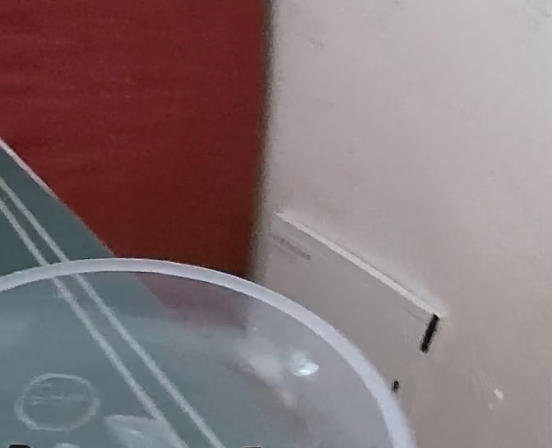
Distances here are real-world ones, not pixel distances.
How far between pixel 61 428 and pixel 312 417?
0.116m

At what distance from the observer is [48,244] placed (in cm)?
33.6

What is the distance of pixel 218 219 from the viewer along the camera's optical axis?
3.261 ft

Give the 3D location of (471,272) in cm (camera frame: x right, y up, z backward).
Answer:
(28.4, -5.6, -69.3)

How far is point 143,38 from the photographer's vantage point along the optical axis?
2.483 ft

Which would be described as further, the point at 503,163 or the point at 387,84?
the point at 387,84

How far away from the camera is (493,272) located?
0.665m

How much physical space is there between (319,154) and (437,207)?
25.3 centimetres

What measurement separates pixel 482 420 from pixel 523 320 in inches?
6.72

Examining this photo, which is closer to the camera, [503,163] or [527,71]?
[527,71]

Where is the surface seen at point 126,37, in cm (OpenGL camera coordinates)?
(-21.3, 29.9, -73.6)

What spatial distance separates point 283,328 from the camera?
0.253 m

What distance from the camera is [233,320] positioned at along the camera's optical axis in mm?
263

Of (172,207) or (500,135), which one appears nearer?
(500,135)

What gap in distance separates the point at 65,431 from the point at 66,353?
0.053 m

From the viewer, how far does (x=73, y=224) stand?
367 millimetres

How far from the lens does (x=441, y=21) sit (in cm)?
65.7

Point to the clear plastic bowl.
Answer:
[394, 426]
